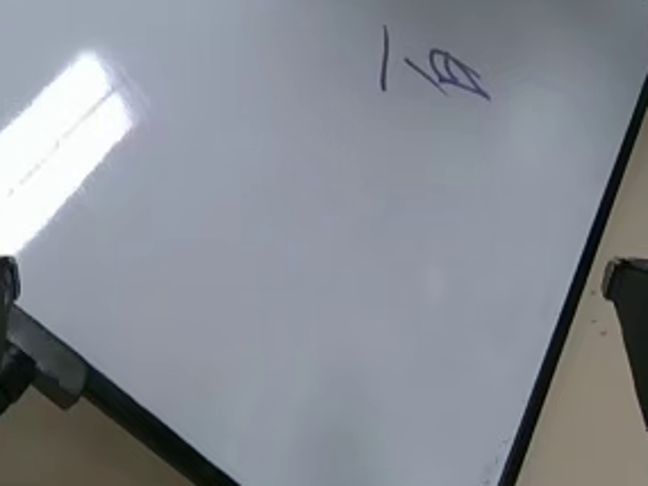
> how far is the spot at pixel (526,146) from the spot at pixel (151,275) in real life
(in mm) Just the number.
137
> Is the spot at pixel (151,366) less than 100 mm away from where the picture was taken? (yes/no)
no
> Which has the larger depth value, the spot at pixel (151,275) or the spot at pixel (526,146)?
spot at pixel (526,146)
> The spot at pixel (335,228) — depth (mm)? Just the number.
238
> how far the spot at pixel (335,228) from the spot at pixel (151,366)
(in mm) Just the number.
66
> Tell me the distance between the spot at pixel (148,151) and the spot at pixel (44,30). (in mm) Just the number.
39
